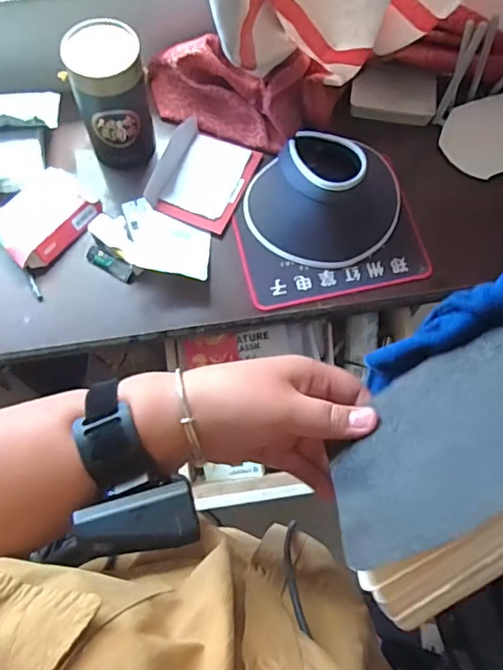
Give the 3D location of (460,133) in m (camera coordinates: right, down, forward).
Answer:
(0.369, -0.356, 0.958)

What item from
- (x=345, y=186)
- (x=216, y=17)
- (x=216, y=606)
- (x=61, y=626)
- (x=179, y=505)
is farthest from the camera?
(x=345, y=186)

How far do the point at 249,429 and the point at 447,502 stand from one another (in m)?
0.121

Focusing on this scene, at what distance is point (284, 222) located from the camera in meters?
0.870

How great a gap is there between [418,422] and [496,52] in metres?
0.854

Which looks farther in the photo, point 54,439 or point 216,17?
point 216,17

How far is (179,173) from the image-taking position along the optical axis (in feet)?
3.009

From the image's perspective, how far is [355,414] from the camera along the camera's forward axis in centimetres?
33.4

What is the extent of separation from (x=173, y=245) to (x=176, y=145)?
170 mm

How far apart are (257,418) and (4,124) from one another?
0.780 m

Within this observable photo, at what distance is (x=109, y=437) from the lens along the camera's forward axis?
0.320 m

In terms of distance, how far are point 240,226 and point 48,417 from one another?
608 mm

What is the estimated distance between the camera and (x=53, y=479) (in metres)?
0.319

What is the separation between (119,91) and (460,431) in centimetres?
70.8

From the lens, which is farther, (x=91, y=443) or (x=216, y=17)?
(x=216, y=17)

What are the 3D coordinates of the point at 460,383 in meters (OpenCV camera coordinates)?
(0.118, 0.027, 0.307)

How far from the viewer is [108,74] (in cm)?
75.1

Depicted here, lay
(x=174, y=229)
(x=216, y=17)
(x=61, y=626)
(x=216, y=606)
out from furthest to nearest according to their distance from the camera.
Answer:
1. (x=174, y=229)
2. (x=216, y=17)
3. (x=216, y=606)
4. (x=61, y=626)

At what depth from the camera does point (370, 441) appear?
32.4cm

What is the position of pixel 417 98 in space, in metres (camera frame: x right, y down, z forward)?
(0.292, -0.416, 0.954)

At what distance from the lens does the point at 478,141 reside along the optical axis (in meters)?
0.954

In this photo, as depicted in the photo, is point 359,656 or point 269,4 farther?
point 269,4

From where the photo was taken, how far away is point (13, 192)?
2.909 feet
